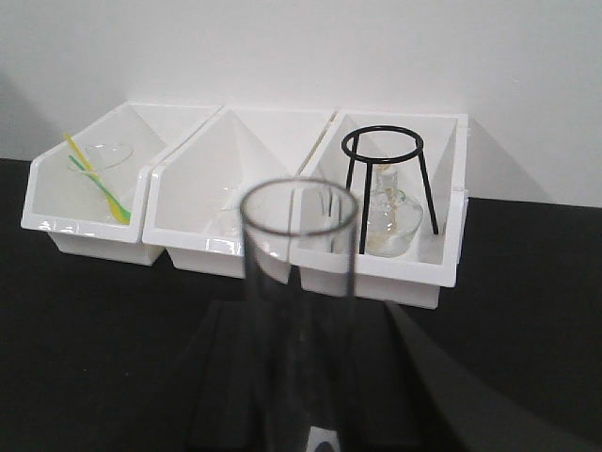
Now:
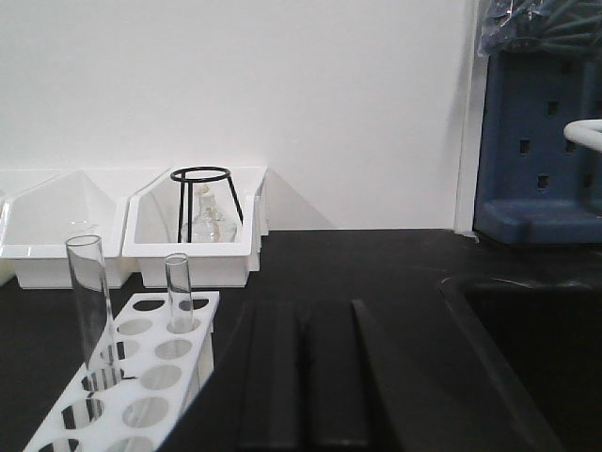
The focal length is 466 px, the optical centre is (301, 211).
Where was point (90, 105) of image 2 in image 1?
[241, 29]
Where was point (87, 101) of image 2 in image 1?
[237, 23]
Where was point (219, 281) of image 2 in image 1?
[401, 299]
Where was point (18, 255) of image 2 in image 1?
[170, 243]
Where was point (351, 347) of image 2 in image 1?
on the gripper
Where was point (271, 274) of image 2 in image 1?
[468, 286]
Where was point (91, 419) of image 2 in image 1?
out of view
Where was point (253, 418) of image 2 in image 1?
on the gripper
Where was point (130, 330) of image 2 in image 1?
out of view
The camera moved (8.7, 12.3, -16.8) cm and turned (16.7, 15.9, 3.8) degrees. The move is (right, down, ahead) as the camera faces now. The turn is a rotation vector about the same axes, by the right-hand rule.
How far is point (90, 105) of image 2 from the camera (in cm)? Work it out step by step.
Same point in image 1: (241, 29)
Lens distortion: small
Without the rotation = (241, 29) rotated by (-16.7, -15.9, -3.8) degrees = (101, 174)
Parallax in y = 174 - 105 = 69 px
Pixels from centre = 174 - 211 = -37 px
Depth = (focal length * move down - pixels from centre * move ahead) / parallax = (466 * 12.3 - (-37) * (-16.8)) / 69 = (5731.8 - 621.6) / 69 = 5110.2 / 69 = 74.1 cm
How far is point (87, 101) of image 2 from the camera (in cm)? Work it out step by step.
Same point in image 1: (237, 23)
Lens distortion: small
Without the rotation = (237, 23) rotated by (-16.7, -15.9, -3.8) degrees = (97, 169)
Parallax in y = 169 - 101 = 68 px
Pixels from centre = 169 - 211 = -42 px
Depth = (focal length * move down - pixels from centre * move ahead) / parallax = (466 * 12.3 - (-42) * (-16.8)) / 68 = (5731.8 - 705.6) / 68 = 5026.2 / 68 = 73.9 cm
